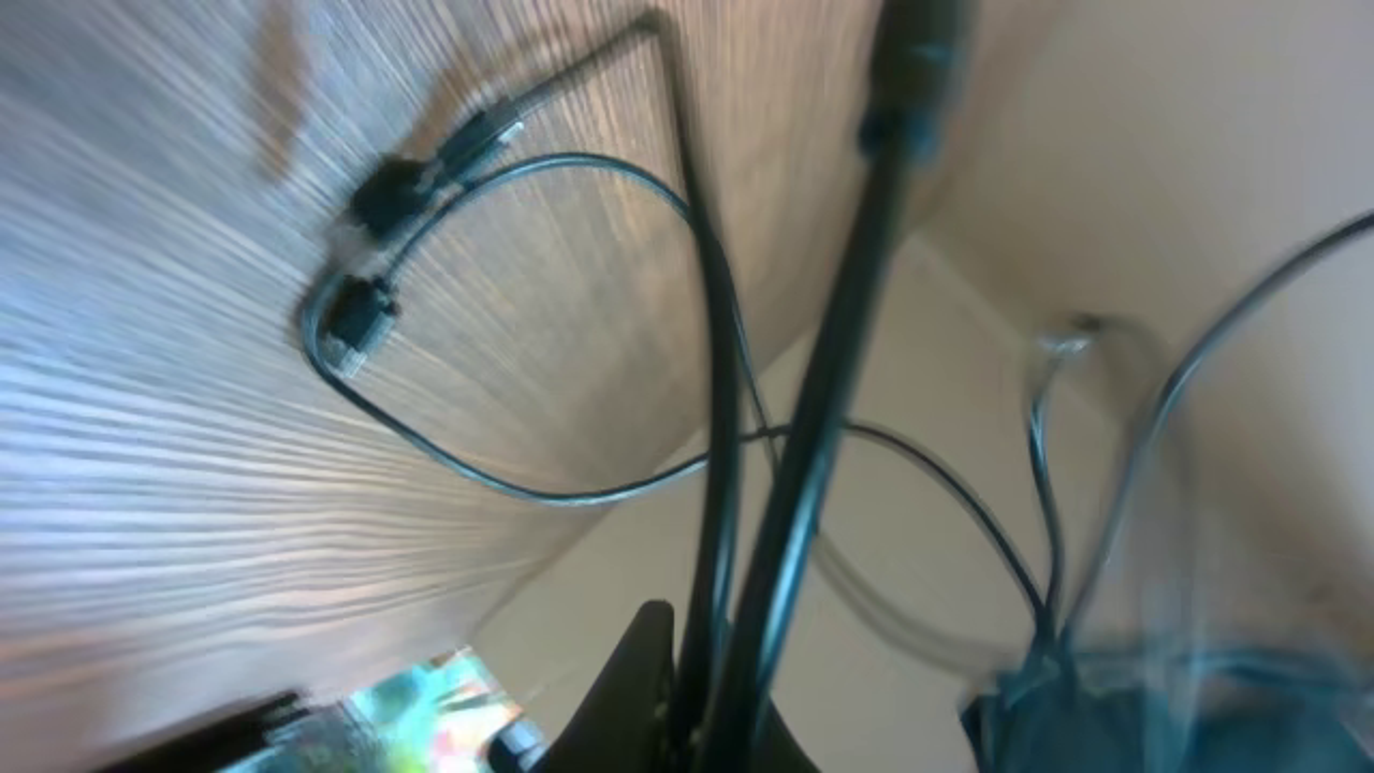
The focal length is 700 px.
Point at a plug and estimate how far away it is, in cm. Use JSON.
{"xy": [359, 321], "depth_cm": 19.8}
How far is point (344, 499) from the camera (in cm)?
28.9
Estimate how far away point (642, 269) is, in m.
0.333
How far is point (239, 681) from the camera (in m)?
0.372
